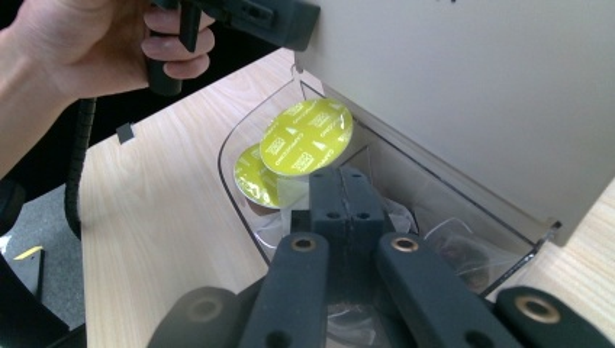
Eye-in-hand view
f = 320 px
(1) The spot at (x=395, y=26) or the yellow-green pod at (x=308, y=137), which one's closer?
A. the yellow-green pod at (x=308, y=137)
B. the spot at (x=395, y=26)
Solution: B.
(2) Please compute the straight-line distance between the yellow-green pod at (x=308, y=137) and the spot at (x=248, y=26).
A. 6.2 cm
B. 9.5 cm
Solution: A.
(3) Is it the spot at (x=208, y=250) or the spot at (x=340, y=81) that's closer to the camera?
A. the spot at (x=208, y=250)
B. the spot at (x=340, y=81)
Solution: B.
(4) Measure how far the spot at (x=208, y=250) and the spot at (x=258, y=80) are from each other.
A. 27.4 cm
B. 9.0 cm
C. 13.0 cm
D. 18.9 cm
Solution: A.
(5) Would you say the spot at (x=258, y=80) or the spot at (x=248, y=26) is farther from the camera?
A. the spot at (x=248, y=26)
B. the spot at (x=258, y=80)
Solution: B.
